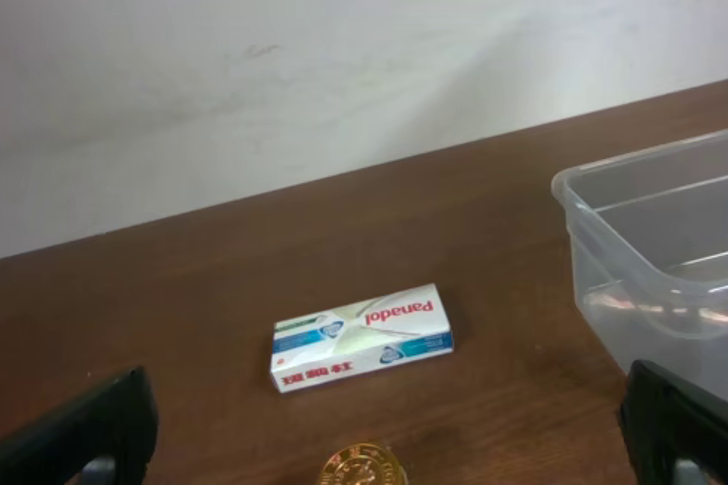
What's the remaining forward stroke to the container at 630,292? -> Around 13.3 centimetres.
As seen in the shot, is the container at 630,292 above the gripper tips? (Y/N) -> Y.
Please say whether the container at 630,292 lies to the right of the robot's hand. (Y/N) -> Y.
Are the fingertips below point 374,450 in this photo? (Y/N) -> N.
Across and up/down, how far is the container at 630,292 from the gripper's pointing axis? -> Right: 12.1 centimetres and down: 6.9 centimetres.
